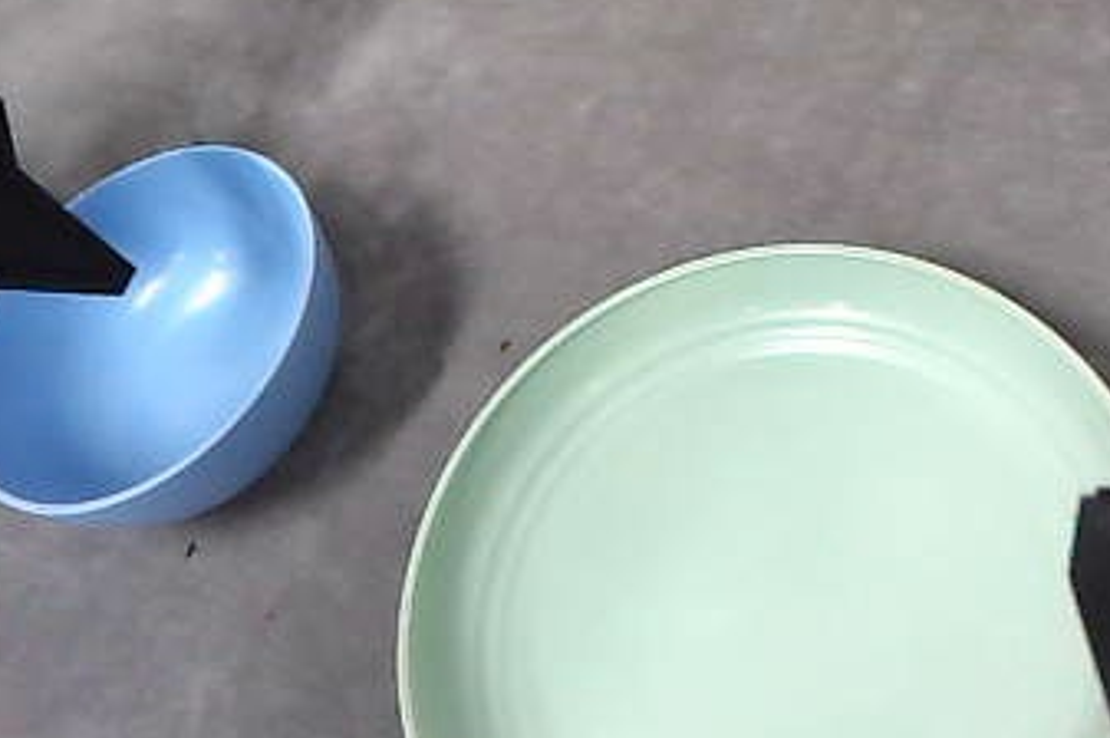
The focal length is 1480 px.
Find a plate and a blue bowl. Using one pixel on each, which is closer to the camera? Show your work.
Plate: at (752, 706), depth ≈ 37.4 cm
Blue bowl: at (139, 403), depth ≈ 51.0 cm
Comparison: 37.4 < 51.0
Answer: plate
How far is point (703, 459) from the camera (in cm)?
41.6
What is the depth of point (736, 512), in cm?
40.4
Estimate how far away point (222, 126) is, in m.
0.595
